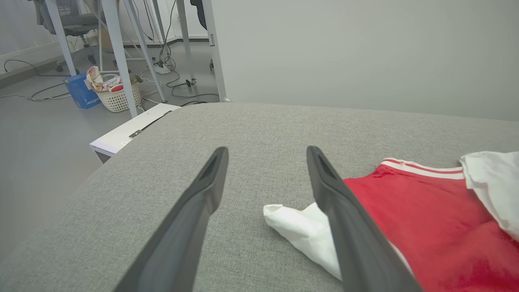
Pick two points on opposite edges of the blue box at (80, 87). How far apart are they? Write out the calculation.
True span ≈ 21.3 cm
Endpoints: (74, 75), (90, 107)
Span in pixels = √((90 − 74)² + (107 − 75)²) = 36 px
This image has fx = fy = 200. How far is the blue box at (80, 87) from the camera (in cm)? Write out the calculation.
Distance = focal length × true span / span in pixels = 200 × 21.3 / 36 = 118.3 cm
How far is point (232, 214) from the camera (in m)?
0.205
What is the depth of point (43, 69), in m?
2.050
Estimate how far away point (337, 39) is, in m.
0.513
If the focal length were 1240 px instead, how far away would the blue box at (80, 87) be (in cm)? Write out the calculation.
Distance = focal length × true span / span in pixels = 1240 × 21.3 / 36 = 733.7 cm
